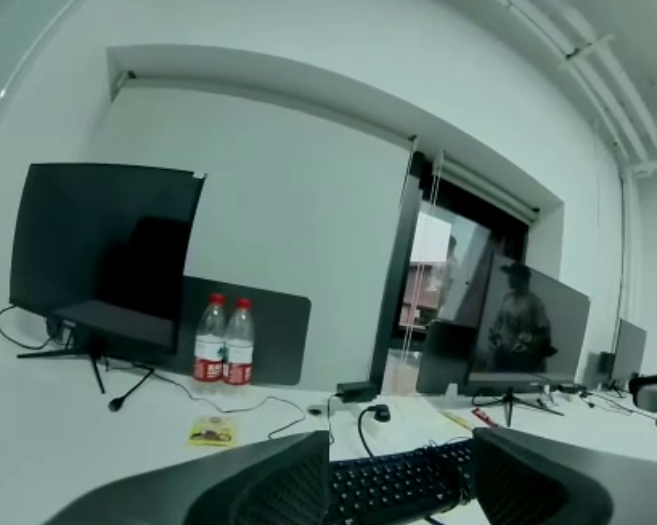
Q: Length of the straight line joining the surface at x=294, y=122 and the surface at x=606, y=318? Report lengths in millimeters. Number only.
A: 2141
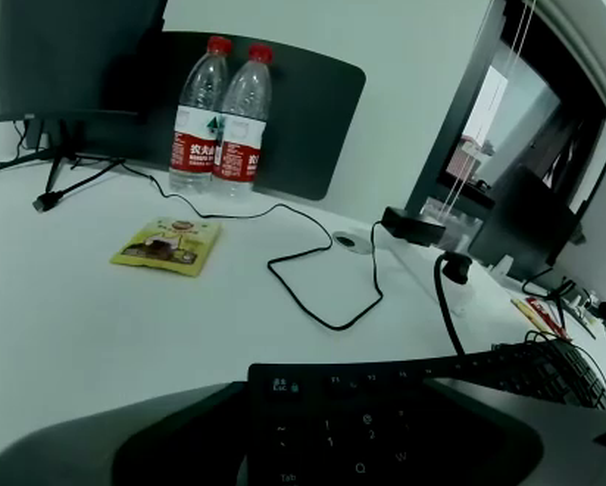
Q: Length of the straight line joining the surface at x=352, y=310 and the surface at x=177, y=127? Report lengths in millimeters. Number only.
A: 325
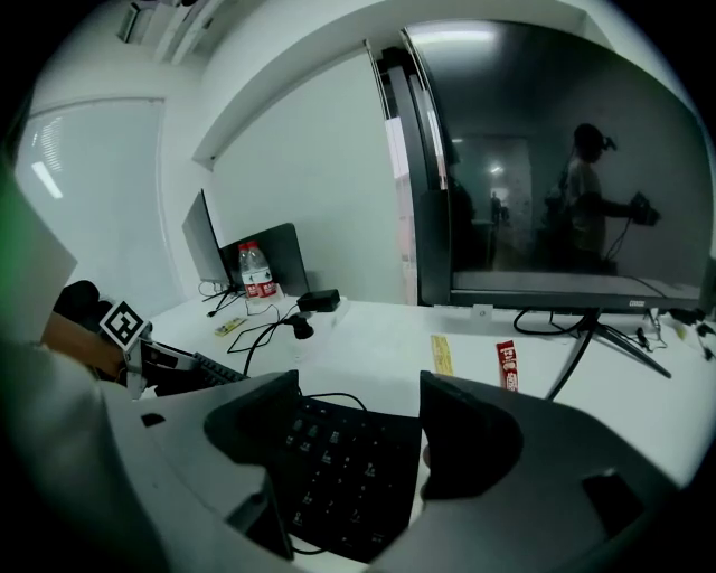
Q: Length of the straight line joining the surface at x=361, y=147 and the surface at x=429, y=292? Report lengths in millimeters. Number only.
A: 526
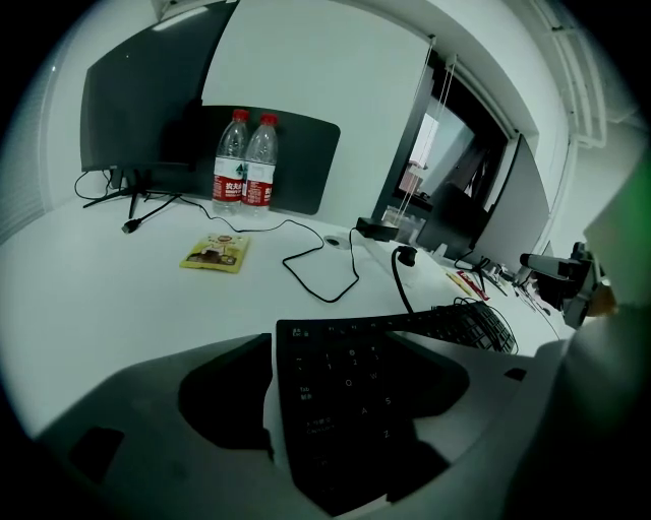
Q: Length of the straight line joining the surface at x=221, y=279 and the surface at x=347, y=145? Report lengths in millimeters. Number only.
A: 576
